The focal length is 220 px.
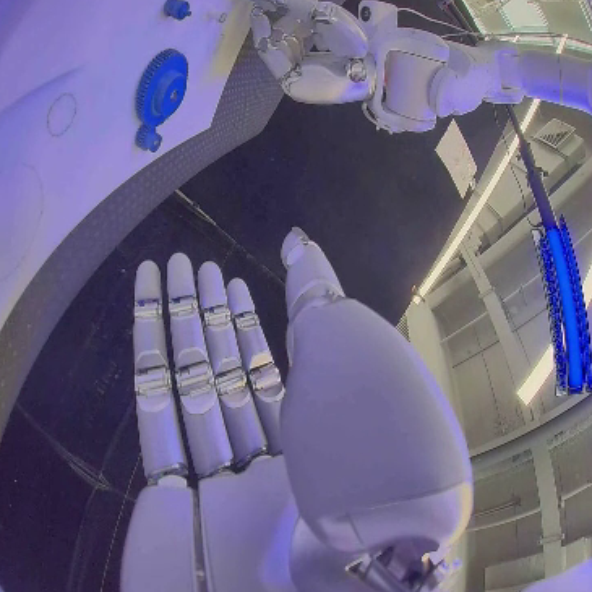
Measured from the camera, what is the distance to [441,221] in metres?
1.025

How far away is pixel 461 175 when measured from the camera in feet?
3.085

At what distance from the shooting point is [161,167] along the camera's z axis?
24.4 cm

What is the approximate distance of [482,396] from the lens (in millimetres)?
1851

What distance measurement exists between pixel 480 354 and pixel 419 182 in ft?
7.187

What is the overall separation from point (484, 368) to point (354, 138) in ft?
8.412

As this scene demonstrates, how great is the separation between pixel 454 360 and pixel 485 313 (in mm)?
634

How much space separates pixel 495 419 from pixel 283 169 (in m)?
2.801

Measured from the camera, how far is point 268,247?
98.8 cm

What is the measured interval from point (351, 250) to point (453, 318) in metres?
2.261

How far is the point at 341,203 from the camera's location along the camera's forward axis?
0.960 metres

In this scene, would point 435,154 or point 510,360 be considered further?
point 510,360

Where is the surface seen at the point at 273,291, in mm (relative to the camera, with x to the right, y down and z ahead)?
(-101, -18, 980)

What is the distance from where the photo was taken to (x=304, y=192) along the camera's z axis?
928 millimetres

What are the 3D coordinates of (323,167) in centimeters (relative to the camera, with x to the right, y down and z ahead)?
(11.4, -45.1, 89.9)

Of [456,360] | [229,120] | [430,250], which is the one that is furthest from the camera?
[456,360]

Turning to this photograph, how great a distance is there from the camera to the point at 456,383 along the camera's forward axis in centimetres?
219.4

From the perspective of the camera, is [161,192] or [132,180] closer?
[132,180]

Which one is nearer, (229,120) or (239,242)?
(229,120)

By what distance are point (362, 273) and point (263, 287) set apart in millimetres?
503

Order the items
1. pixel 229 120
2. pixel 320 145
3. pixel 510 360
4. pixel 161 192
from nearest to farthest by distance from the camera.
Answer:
1. pixel 161 192
2. pixel 229 120
3. pixel 320 145
4. pixel 510 360

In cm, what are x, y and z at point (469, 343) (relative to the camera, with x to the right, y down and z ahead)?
(217.1, 43.3, 217.6)

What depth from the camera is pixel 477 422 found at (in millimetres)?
1792
